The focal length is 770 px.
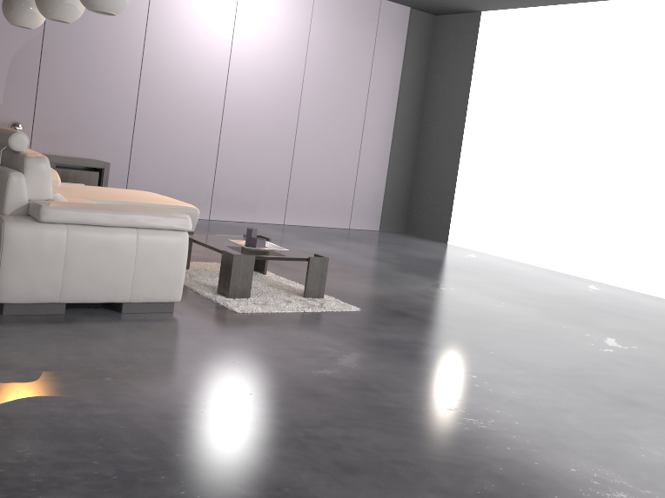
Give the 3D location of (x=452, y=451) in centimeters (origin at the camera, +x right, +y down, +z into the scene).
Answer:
(42, 70, 272)

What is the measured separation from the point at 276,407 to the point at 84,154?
574 cm

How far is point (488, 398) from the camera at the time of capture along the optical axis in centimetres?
339

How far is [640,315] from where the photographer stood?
618 centimetres

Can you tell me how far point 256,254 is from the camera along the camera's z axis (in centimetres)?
487

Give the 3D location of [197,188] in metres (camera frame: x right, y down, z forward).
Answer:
(-1.52, -0.69, 8.73)

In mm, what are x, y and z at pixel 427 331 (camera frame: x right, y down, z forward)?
(564, 487, 4573)

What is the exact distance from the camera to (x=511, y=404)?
3.35 metres

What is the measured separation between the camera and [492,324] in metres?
5.03

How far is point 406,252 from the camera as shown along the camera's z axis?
834cm

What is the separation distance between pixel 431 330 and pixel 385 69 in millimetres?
6011

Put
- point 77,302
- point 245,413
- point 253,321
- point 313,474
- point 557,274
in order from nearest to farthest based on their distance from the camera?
point 313,474
point 245,413
point 77,302
point 253,321
point 557,274

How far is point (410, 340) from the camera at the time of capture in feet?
14.1

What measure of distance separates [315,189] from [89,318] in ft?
19.5

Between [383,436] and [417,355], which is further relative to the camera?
[417,355]

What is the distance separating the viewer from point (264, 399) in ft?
9.88

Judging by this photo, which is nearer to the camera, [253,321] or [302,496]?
[302,496]

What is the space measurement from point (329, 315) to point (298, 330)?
0.50m

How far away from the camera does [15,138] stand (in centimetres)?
394

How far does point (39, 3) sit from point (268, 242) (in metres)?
2.10

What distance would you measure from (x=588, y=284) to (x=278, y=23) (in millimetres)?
4571

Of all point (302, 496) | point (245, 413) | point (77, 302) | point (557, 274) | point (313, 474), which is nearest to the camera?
point (302, 496)

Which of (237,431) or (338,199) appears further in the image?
(338,199)
